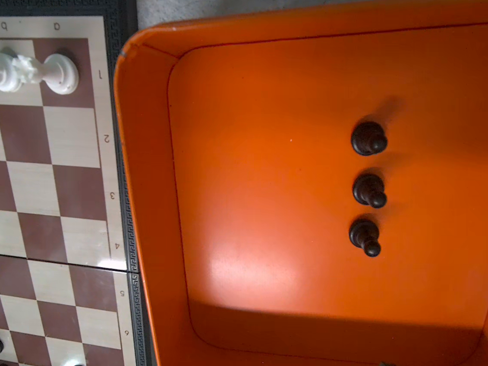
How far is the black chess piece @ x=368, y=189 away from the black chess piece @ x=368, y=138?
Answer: approx. 2.4 centimeters
